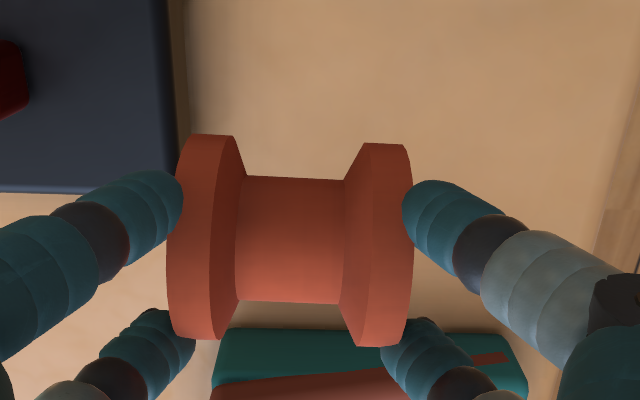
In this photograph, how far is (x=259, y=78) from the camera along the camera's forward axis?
0.892 feet

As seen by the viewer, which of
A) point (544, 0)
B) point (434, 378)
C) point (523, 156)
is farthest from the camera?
point (523, 156)

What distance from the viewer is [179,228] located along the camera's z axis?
0.11 metres

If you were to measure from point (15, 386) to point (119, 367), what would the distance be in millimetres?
305

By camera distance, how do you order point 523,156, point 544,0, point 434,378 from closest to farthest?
point 434,378, point 544,0, point 523,156

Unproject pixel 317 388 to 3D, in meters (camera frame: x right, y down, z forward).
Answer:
(-0.001, 0.101, 0.285)

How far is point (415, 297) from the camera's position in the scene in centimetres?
32.8

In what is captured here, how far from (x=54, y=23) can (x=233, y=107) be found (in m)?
0.09

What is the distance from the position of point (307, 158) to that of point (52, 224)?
0.21 m

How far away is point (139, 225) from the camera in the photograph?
0.10m

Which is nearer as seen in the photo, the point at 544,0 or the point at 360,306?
the point at 360,306

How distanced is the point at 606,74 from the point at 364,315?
22.5 centimetres

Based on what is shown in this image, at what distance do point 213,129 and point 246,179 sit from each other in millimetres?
160

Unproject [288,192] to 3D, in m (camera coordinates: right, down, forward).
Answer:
(-0.008, -0.002, 0.127)

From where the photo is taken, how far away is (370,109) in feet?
0.92

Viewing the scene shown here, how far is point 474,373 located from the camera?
11.4 cm

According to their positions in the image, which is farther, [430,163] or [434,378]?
[430,163]

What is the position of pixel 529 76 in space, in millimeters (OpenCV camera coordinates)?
(107, -63, 273)

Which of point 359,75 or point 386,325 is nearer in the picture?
point 386,325

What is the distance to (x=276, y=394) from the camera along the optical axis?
0.28 metres

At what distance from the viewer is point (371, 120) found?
0.28m

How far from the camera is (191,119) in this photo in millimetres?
281

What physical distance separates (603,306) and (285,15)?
0.727 ft
